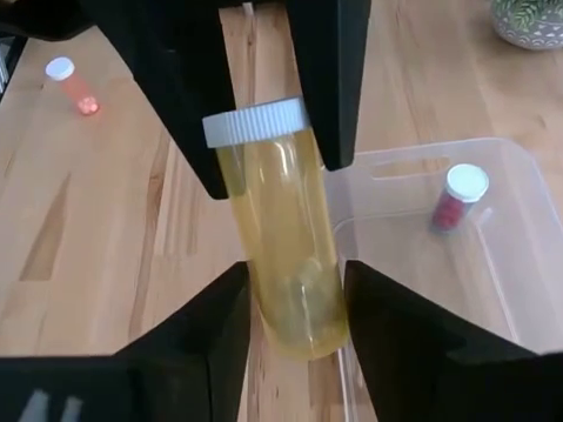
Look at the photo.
The red bottle at (453, 200) would linger in the frame longest under a pan in which direction, right or left?
Answer: right
If a laser pointer held at the white cap at (254, 122) put its dot on the red bottle at (453, 200), in which direction across the image was it shining, right or left?
Answer: right
Sorting items by how far they are from the camera, farthest first, does the white cap at (254, 122) come after the red bottle at (453, 200)?
Answer: yes
With y pointing up, when moving the mouse from the red bottle at (453, 200) to the white cap at (254, 122), is the vertical offset negative or positive?
Answer: positive
